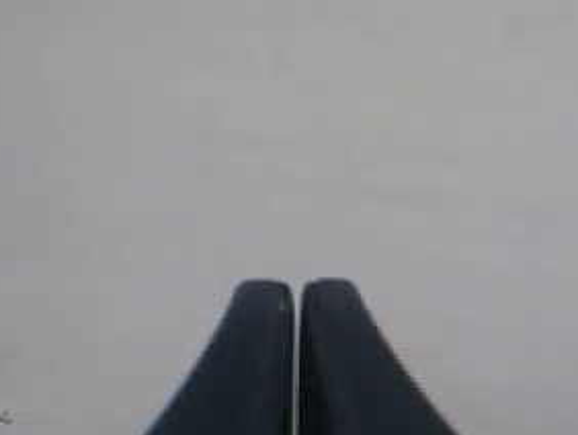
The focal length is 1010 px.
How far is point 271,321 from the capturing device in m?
0.105

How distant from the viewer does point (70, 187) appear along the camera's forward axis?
52.3 cm

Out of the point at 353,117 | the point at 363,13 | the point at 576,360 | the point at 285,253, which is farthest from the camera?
the point at 363,13

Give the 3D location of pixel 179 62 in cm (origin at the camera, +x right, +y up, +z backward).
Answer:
(-6.4, 9.0, -58.3)

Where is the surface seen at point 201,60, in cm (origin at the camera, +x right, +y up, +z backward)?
(-5.1, 9.1, -58.2)

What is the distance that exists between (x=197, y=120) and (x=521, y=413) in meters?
0.238

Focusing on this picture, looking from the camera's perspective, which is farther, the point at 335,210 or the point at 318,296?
the point at 335,210

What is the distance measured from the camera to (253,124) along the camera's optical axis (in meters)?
0.537

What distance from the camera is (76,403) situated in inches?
16.97

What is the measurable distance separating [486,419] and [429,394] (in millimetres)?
24

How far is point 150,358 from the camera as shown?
441mm

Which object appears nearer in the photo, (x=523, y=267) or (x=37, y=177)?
(x=523, y=267)

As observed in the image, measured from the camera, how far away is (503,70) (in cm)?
53.7

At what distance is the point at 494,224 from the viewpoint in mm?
464

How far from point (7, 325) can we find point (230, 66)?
7.70 inches

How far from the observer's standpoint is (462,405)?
0.404 m

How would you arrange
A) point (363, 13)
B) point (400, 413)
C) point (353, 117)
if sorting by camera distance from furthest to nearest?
point (363, 13), point (353, 117), point (400, 413)

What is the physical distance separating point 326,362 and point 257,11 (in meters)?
0.532

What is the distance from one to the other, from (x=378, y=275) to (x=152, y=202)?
0.124 meters

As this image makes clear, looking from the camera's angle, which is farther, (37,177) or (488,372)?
(37,177)

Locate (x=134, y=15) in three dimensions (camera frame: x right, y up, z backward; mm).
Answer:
(-98, 127, -626)

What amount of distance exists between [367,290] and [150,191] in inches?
5.10

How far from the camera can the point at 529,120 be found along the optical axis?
1.668ft
